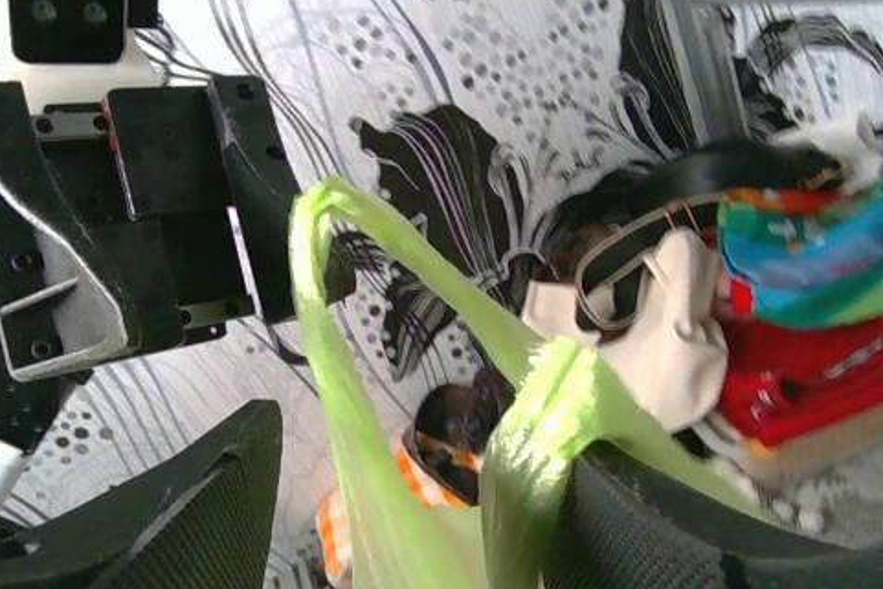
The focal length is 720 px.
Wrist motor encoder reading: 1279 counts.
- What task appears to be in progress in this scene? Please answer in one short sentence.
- The robot appears to be picking up or moving one of several bags.
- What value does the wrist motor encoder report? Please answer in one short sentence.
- The wrist motor encoder reports 1279 counts.
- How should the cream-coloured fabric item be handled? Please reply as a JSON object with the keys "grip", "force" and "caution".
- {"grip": "pinch a fold of the fabric", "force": "gentle", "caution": "avoid snagging neighbouring straps"}
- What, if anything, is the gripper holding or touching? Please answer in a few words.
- A light green plastic bag
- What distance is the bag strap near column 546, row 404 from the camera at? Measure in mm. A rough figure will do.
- 121mm.
